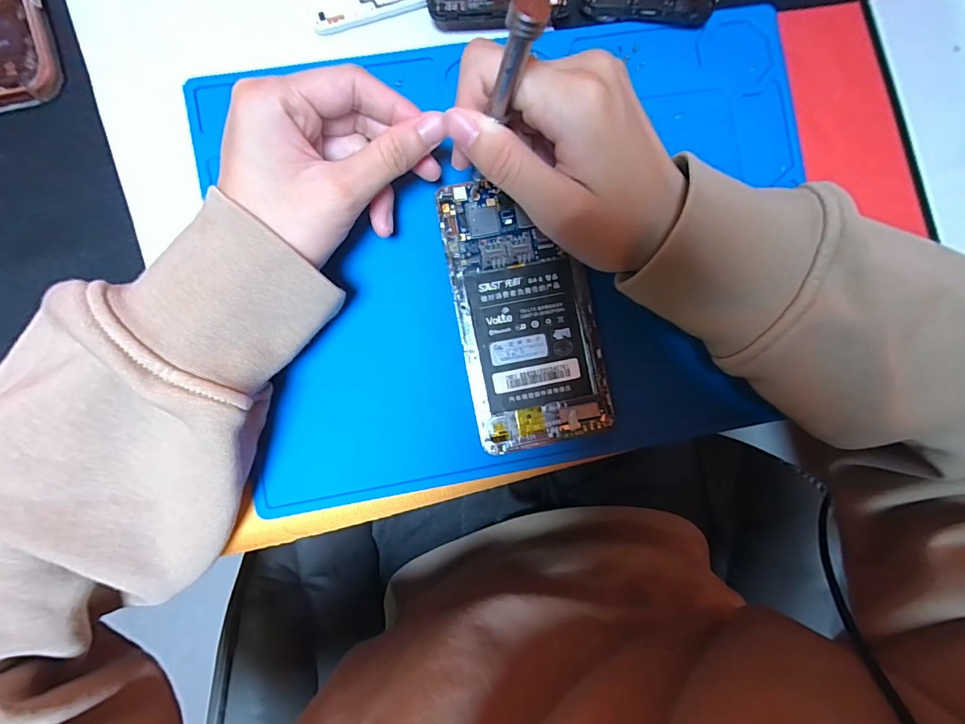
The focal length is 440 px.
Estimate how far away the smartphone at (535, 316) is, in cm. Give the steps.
Edge pixels: (479, 179), (535, 447)
Physical size across the view ≈ 14.5 cm
Apparent size = sqrt((535 - 479)^2 + (447 - 179)^2) = 274 px
Distance from the camera = focal length * physical size / apparent size = 440 * 14.5 / 274 = 23.3 cm
